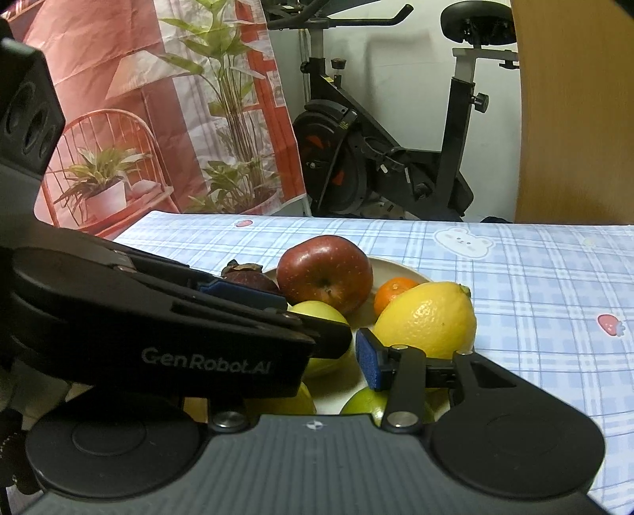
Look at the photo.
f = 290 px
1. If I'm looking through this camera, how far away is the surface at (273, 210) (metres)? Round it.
1.15m
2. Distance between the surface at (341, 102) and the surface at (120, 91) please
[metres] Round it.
0.76m
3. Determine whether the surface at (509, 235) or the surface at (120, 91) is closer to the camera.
The surface at (509, 235)
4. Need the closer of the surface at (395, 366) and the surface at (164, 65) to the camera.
The surface at (395, 366)
